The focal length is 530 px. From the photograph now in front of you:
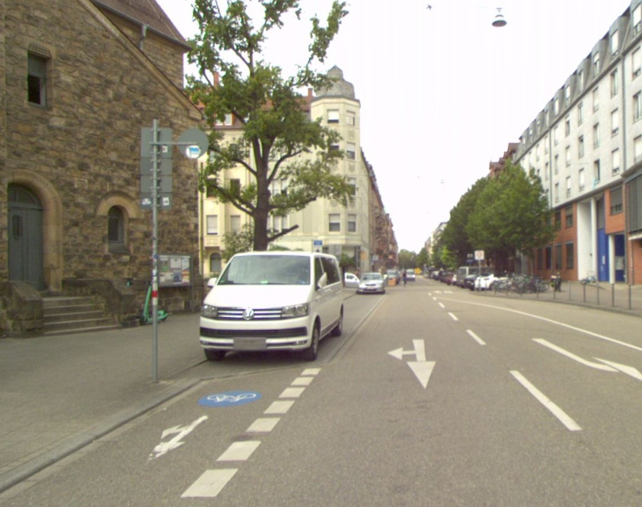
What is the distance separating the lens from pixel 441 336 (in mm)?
12966

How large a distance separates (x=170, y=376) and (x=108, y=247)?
8.97 metres

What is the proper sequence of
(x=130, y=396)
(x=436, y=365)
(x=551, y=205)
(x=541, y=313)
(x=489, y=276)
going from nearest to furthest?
(x=130, y=396) → (x=436, y=365) → (x=541, y=313) → (x=489, y=276) → (x=551, y=205)

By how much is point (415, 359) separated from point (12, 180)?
1095cm

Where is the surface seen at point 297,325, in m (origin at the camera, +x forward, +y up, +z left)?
(8.72, -1.17, 0.27)

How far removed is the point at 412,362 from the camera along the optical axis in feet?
30.7

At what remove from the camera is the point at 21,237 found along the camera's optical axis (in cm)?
1477

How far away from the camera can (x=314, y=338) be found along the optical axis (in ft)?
29.7

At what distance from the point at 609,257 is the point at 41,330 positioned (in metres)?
36.9

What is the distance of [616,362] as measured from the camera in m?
8.53

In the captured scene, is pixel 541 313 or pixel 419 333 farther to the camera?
pixel 541 313

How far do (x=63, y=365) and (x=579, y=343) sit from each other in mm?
10106

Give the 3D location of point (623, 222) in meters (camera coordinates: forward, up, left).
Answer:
(32.95, 2.11, -20.65)

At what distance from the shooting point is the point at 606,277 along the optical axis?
3704cm

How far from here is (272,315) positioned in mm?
8534

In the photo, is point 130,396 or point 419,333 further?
point 419,333

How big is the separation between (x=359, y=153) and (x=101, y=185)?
130 feet

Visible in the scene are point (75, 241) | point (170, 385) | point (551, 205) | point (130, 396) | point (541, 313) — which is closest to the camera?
point (130, 396)

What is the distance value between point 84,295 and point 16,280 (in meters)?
1.57

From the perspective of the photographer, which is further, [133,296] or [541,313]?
[541,313]

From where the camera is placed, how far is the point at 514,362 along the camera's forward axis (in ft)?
29.3

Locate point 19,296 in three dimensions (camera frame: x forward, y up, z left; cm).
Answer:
(1232, -94, 609)

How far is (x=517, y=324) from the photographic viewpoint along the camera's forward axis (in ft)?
50.5
